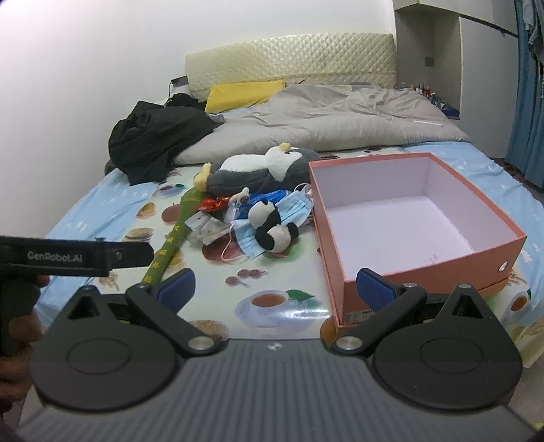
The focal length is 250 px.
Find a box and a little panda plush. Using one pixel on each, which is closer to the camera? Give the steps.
Box: at (403, 217), depth: about 51.4 cm
Little panda plush: at (274, 237), depth: about 45.4 cm
Depths: 45.4 < 51.4
Closer: little panda plush
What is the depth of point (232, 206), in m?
0.54
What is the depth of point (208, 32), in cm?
177.1
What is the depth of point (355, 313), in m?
0.28
